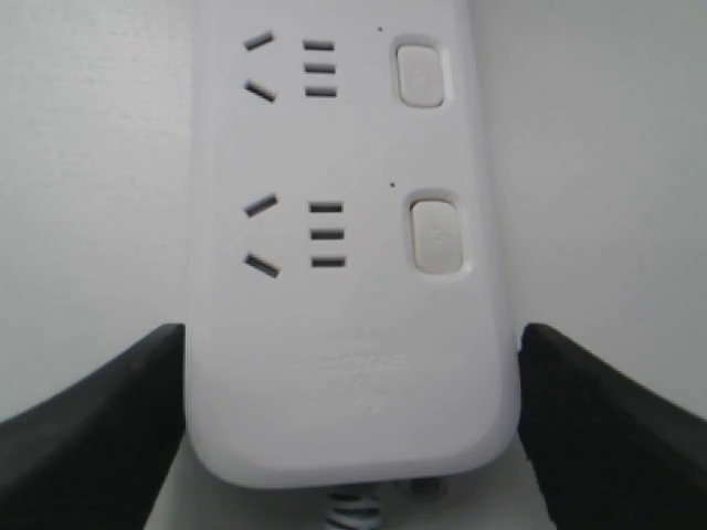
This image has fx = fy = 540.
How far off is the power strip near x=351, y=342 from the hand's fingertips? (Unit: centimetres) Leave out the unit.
1.2
